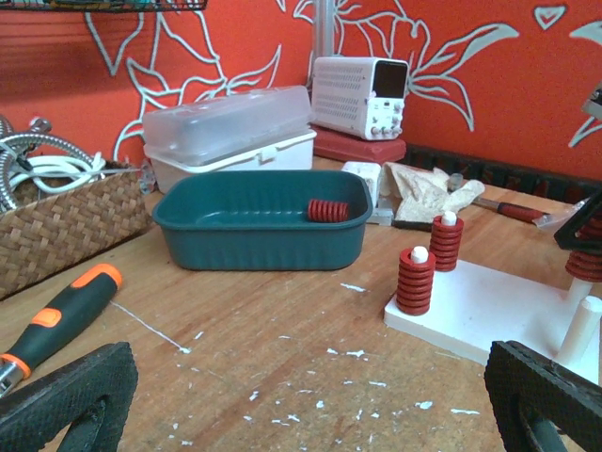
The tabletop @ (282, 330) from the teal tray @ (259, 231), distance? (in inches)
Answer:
4.0 in
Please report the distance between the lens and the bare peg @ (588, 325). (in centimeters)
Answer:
24.4 cm
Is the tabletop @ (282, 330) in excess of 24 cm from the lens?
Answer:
yep
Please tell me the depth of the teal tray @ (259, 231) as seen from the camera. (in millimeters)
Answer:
371 mm
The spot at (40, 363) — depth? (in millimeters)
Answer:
299 mm
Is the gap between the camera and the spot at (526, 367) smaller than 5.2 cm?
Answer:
nope
